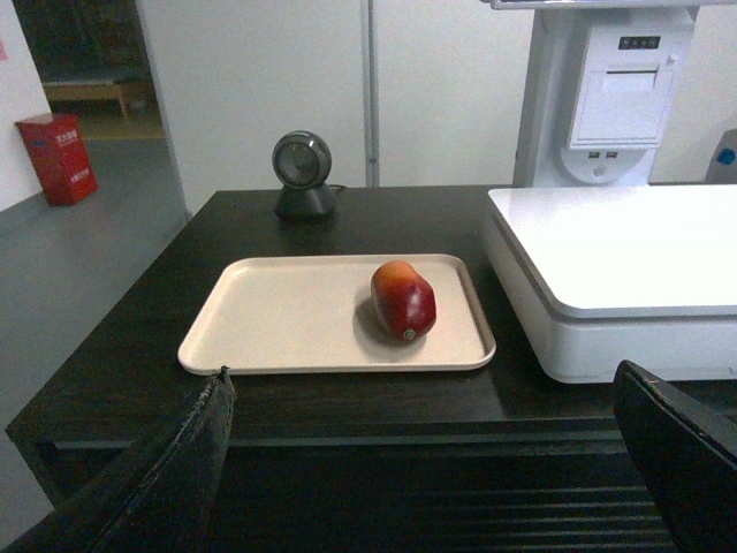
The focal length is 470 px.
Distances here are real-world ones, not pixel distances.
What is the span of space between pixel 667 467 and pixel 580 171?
64.1 cm

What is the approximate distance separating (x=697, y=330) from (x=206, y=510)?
0.394 m

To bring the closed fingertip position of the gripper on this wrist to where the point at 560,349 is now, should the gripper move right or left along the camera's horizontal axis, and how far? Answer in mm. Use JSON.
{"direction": "right", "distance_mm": 138}

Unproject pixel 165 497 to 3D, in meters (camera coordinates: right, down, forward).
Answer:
(-0.034, 0.034, 0.074)

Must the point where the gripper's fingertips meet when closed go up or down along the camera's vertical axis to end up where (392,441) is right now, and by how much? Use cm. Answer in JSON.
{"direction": "down", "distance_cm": 10.6}

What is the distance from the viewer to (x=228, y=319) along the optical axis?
0.503 metres

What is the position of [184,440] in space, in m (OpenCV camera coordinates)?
(-0.033, 0.027, 0.079)

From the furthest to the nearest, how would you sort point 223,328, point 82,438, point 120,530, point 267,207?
point 267,207
point 223,328
point 82,438
point 120,530

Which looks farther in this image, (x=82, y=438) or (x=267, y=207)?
(x=267, y=207)

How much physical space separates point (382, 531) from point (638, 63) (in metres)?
0.602

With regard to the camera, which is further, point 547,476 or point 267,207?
point 267,207

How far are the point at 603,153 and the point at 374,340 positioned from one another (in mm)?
427

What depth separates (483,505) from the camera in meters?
0.411

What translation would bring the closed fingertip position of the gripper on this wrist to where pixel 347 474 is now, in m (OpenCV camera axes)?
(-0.036, 0.136, 0.290)

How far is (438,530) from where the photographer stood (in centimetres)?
42.6

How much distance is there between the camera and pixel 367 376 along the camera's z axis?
0.425 meters

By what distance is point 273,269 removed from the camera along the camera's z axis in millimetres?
600

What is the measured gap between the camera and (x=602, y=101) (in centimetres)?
57.8

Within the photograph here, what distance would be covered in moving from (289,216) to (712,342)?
577 millimetres

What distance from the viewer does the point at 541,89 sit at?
2.041 ft

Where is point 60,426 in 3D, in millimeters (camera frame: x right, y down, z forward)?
(-267, 118, 384)

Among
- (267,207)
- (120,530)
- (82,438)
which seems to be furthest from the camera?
(267,207)

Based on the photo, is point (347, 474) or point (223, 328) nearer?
point (347, 474)

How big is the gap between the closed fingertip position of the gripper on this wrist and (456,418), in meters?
0.296

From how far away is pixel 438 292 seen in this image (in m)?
0.541

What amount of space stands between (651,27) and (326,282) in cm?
49.0

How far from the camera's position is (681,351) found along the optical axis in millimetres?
370
